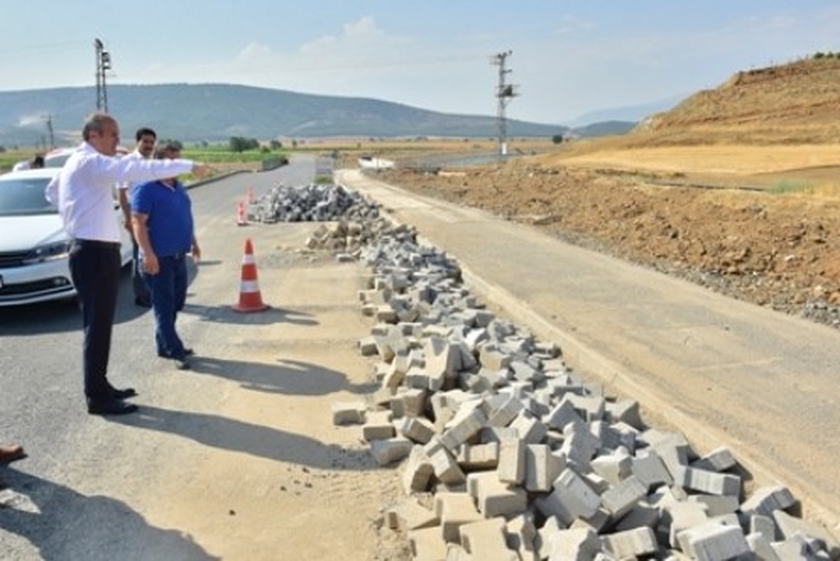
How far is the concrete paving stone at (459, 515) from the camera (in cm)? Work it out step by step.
Endpoints: (457, 491), (457, 542)
Real size ≈ 25.1 cm
Size in the image = 542 - 491 = 51 px
Focal length ≈ 730 px
Distance = focal length * real size / size in the image = 730 * 25.1 / 51 = 359.3 cm
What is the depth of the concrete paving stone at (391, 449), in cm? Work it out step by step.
Endpoints: (369, 451), (414, 445)
Real size ≈ 28.6 cm
Size in the image = sqrt((414 - 369)^2 + (451 - 445)^2) = 45 px
Distance = focal length * real size / size in the image = 730 * 28.6 / 45 = 464.0 cm
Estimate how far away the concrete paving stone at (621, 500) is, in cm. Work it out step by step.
Endpoints: (605, 511), (641, 480)
Real size ≈ 22.6 cm
Size in the image = sqrt((641 - 605)^2 + (511 - 480)^2) = 48 px
Distance = focal length * real size / size in the image = 730 * 22.6 / 48 = 343.7 cm
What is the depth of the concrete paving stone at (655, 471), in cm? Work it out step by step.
Endpoints: (632, 472), (669, 472)
Real size ≈ 20.0 cm
Size in the image = 669 - 632 = 37 px
Distance = focal length * real size / size in the image = 730 * 20.0 / 37 = 394.6 cm
